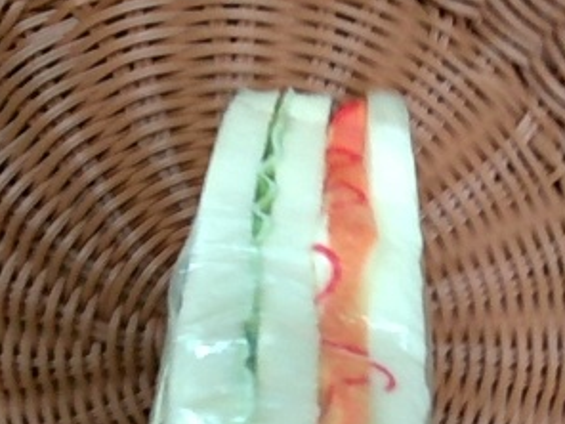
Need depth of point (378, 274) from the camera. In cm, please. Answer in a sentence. The range from the camera to point (378, 274) is 16.1 cm.
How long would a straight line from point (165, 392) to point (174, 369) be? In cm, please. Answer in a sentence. In the real scene, point (165, 392) and point (174, 369) are separated by 1.0 cm, point to point.
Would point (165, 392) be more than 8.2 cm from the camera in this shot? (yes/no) yes
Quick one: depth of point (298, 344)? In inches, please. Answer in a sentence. Point (298, 344) appears at a camera distance of 5.9 in.
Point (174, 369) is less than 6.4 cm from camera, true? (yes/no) no
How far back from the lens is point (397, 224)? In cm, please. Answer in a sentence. Seen from the camera, point (397, 224) lies at a depth of 17.2 cm.
